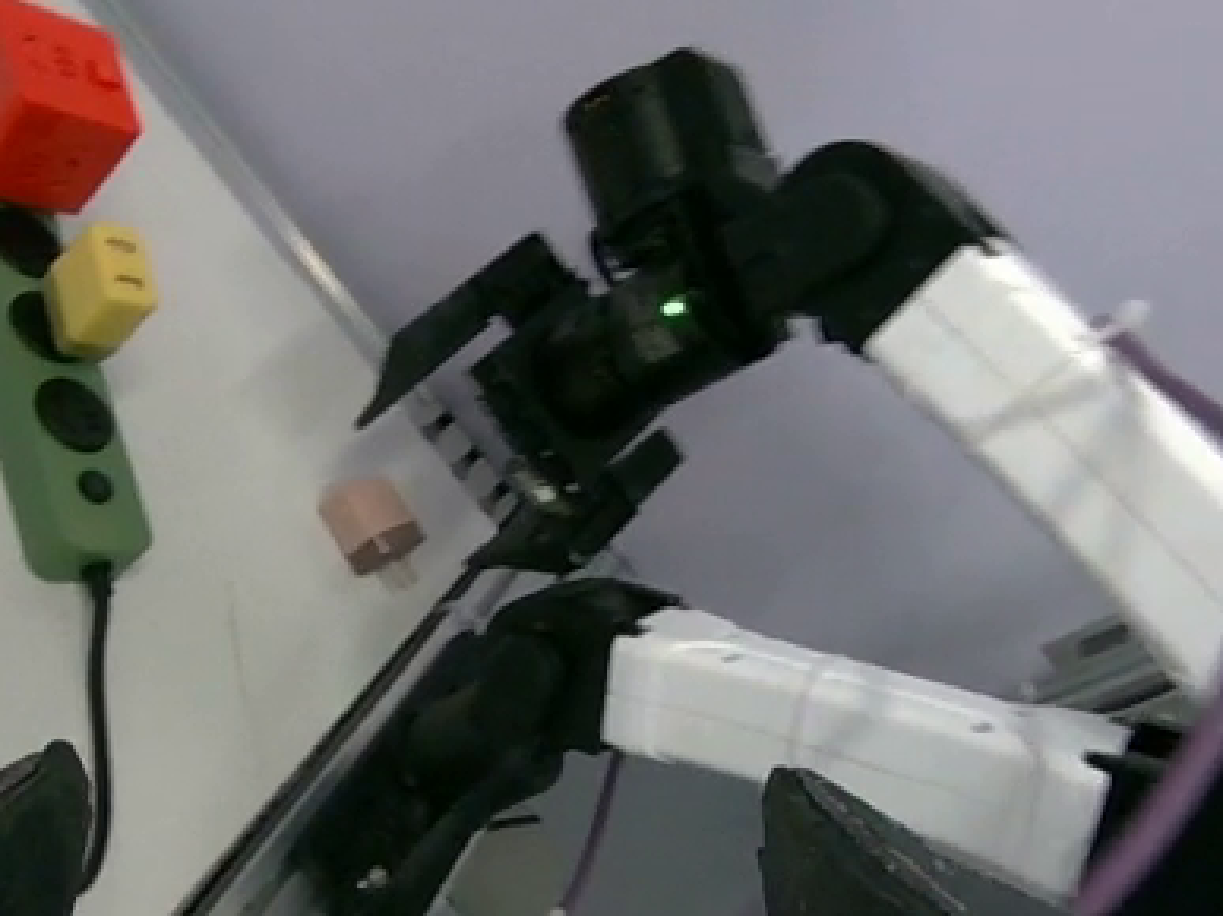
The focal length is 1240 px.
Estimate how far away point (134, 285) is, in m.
0.514
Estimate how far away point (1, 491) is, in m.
0.523
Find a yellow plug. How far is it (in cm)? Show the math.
Location: (99, 282)
Opposite edges: (85, 227), (112, 350)
Size in pixels = √((112 − 85)² + (350 − 227)²) = 126 px
True size ≈ 5.1 cm
Distance = focal length × true size / size in pixels = 1240 × 5.1 / 126 = 50.2 cm
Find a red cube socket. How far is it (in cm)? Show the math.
Location: (36, 96)
Opposite edges: (6, 199), (70, 21)
Size in pixels = √((70 − 6)² + (199 − 21)²) = 189 px
True size ≈ 8.0 cm
Distance = focal length × true size / size in pixels = 1240 × 8.0 / 189 = 52.5 cm
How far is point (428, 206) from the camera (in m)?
0.780
